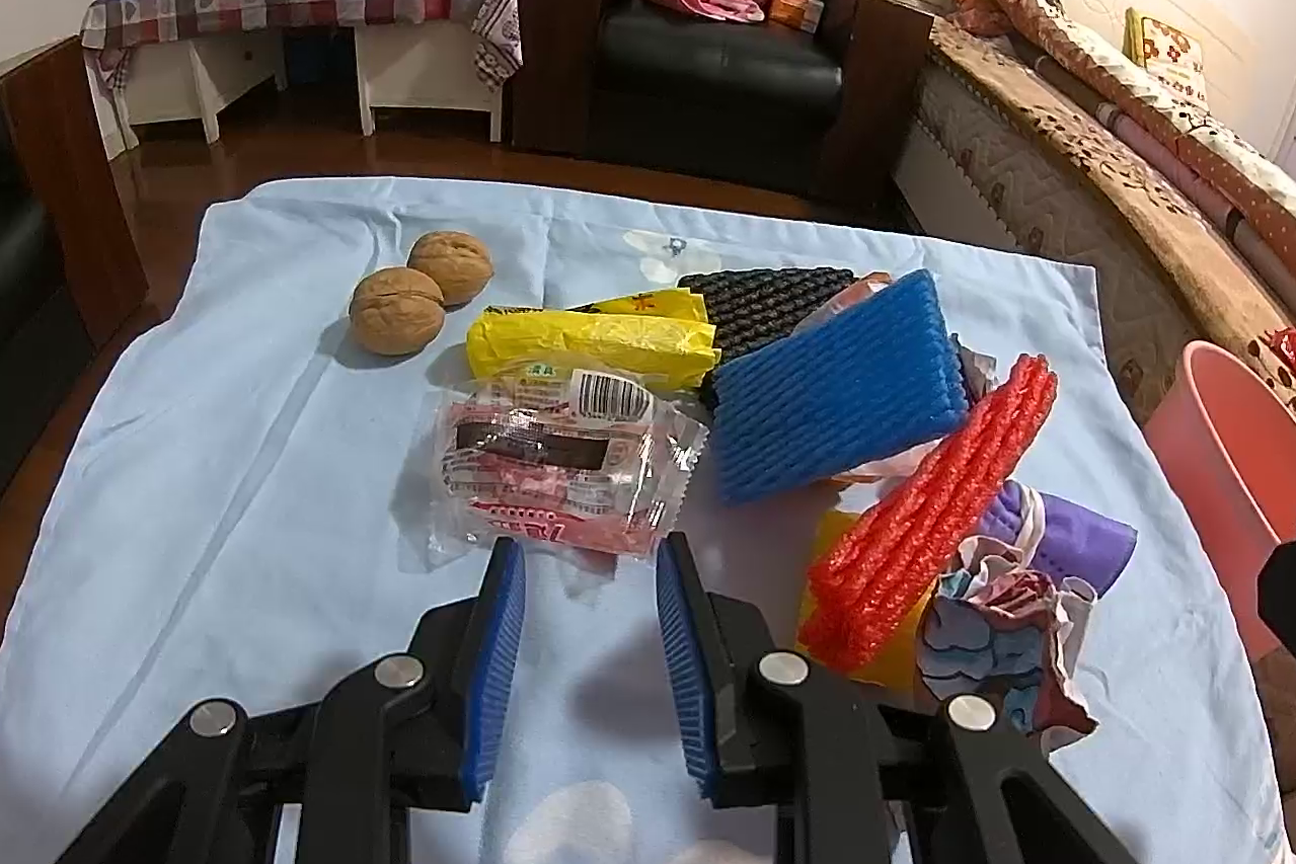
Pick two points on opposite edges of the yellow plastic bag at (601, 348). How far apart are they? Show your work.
Real size ≈ 9.2 cm
Edges: (466, 339), (720, 357)
Size in pixels = √((720 - 466)² + (357 - 339)²) = 255 px
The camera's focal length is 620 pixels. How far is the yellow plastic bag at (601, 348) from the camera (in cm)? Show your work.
Depth = focal length · real size / size in pixels = 620 · 9.2 / 255 = 22.4 cm
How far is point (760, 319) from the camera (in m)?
0.263
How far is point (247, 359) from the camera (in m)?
0.228
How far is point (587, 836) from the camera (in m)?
0.133
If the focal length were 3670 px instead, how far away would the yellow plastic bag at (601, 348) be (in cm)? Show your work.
Depth = focal length · real size / size in pixels = 3670 · 9.2 / 255 = 132.4 cm
